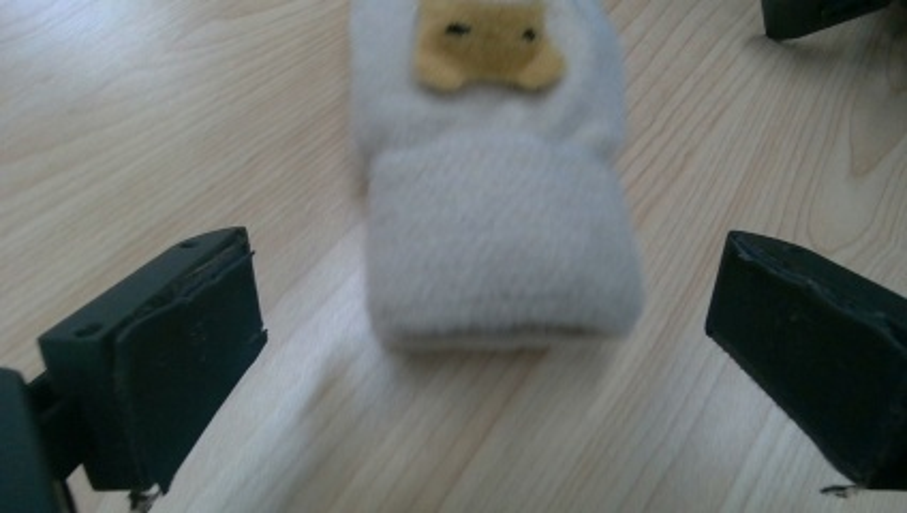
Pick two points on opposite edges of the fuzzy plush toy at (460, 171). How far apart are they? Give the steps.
True size: about 7.7 cm
Edges: (368, 179), (613, 158)
Apparent size = sqrt((613 - 368)^2 + (179 - 158)^2) = 246 px
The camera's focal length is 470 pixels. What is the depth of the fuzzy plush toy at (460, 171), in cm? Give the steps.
Depth = focal length * true size / apparent size = 470 * 7.7 / 246 = 14.7 cm
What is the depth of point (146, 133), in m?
0.163
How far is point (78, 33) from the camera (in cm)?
17.6
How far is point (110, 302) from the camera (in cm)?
6.0
